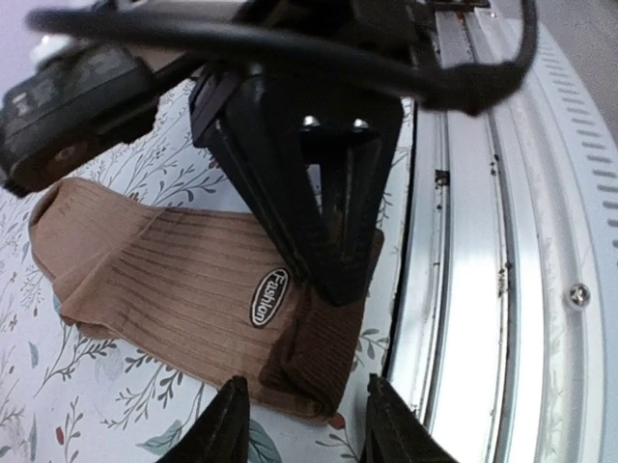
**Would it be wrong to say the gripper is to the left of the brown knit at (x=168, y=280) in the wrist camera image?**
Yes.

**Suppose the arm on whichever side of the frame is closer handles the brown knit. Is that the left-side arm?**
Yes.

